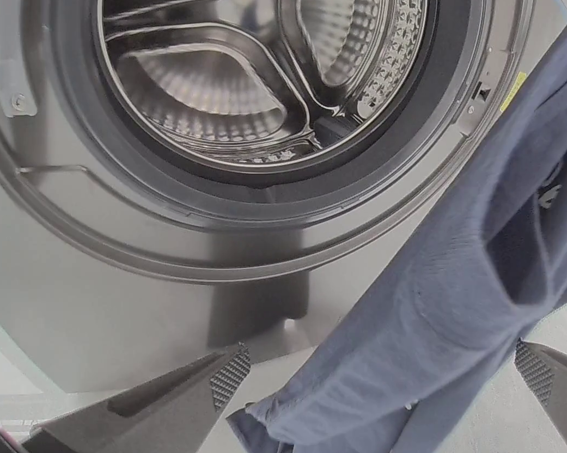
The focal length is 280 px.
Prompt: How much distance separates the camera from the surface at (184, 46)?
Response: 38cm

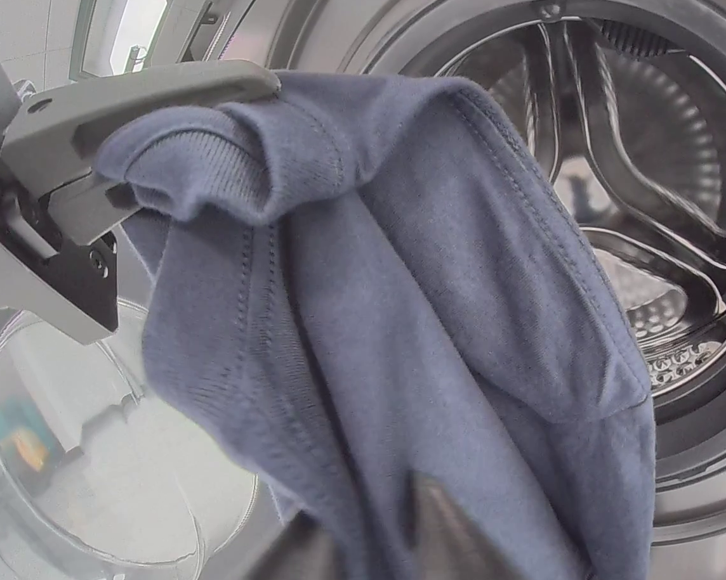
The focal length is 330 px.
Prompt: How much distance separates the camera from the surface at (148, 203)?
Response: 7cm

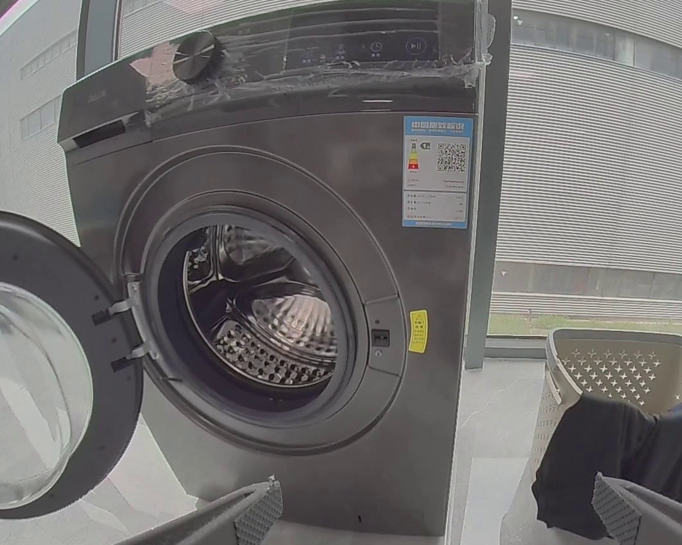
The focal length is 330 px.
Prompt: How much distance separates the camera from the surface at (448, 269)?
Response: 34cm

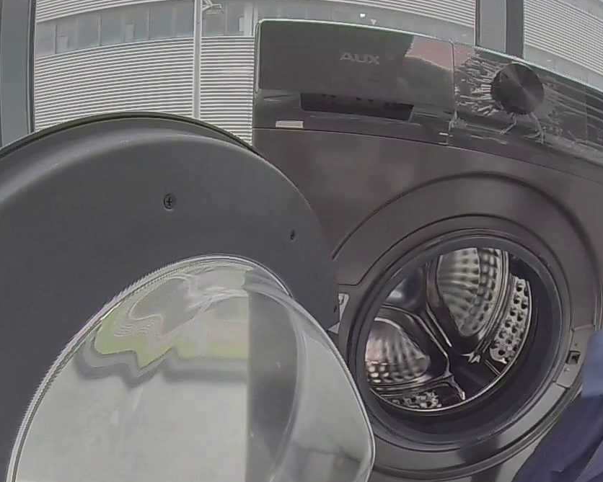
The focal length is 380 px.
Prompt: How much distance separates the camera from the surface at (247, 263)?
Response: 26cm

